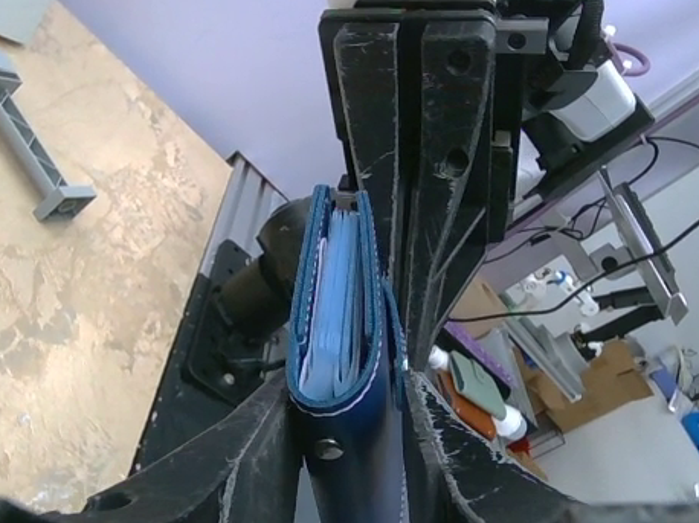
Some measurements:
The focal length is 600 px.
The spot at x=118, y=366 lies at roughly 42 centimeters from the camera.
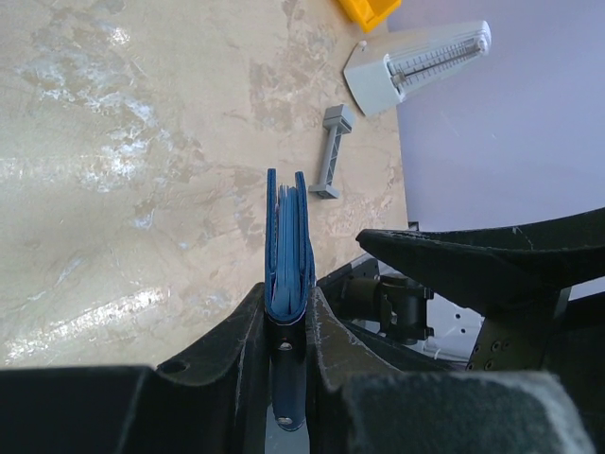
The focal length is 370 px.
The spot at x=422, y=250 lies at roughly 17 centimeters from the camera.
